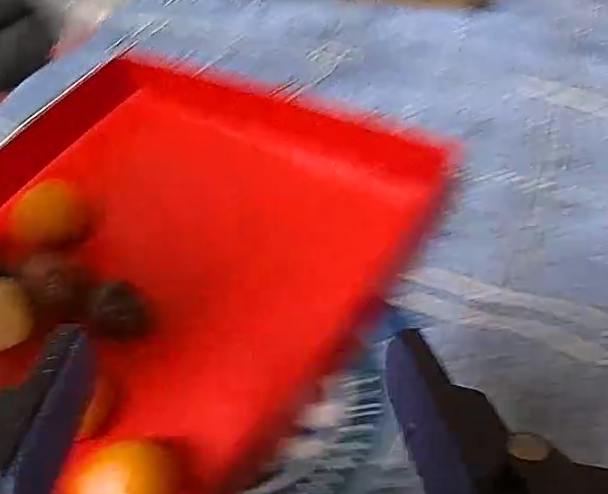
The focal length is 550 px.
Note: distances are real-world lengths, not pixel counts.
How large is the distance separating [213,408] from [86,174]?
172 millimetres

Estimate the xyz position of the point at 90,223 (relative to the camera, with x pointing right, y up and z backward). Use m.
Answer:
(-0.113, 0.011, -0.275)

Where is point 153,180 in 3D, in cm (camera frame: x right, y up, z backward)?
(-8.2, 3.6, -29.0)

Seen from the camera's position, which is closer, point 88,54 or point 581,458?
point 581,458

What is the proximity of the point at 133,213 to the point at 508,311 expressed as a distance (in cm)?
18.9

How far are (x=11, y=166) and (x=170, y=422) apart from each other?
0.624ft

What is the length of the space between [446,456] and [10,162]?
0.970 feet

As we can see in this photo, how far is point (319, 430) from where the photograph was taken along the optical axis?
0.195 m

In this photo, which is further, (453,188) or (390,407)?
(453,188)

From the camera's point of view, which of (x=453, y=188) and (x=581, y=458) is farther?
(x=453, y=188)

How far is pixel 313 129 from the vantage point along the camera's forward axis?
27.9 cm

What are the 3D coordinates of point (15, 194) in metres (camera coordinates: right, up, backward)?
(-0.174, 0.029, -0.299)

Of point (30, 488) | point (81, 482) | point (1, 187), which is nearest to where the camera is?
point (30, 488)

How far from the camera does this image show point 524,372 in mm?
197

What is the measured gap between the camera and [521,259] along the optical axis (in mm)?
230

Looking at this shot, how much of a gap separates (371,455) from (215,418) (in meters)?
0.060

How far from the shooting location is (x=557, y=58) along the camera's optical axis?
310 mm

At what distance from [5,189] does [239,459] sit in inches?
8.97

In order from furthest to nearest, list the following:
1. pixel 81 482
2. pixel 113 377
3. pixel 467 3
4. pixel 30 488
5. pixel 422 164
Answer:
pixel 467 3 → pixel 422 164 → pixel 113 377 → pixel 81 482 → pixel 30 488

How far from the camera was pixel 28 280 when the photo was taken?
0.736 feet

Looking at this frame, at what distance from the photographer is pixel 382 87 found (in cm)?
31.6

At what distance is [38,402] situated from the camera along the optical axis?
8.4 cm

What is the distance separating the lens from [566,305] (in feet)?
0.693
